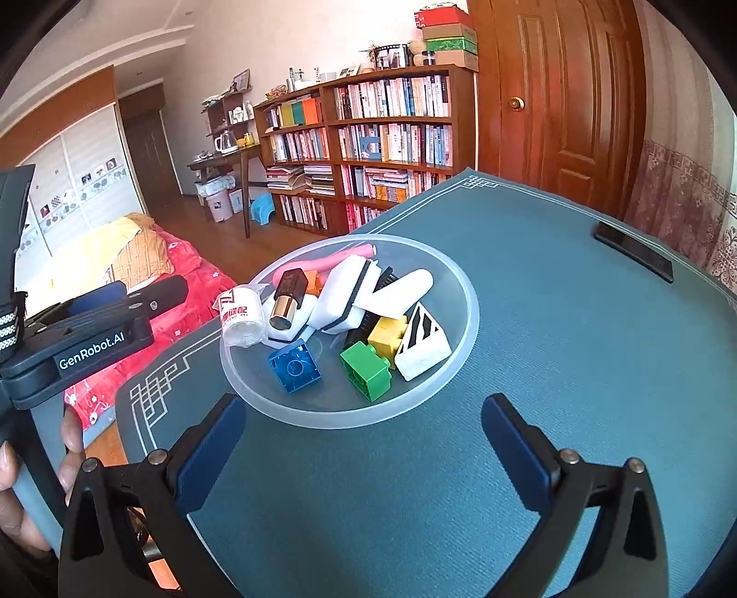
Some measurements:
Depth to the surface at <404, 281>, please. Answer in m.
The surface at <404, 281> sits about 0.242 m away.
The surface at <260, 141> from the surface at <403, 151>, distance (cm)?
Around 125.2 cm.
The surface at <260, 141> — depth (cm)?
It's roughly 180.8 cm from the lens.
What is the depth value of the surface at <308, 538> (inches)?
About 5.0 in.
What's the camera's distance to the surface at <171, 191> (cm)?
388.5 cm, roughly.
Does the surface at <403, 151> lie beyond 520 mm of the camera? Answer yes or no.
yes
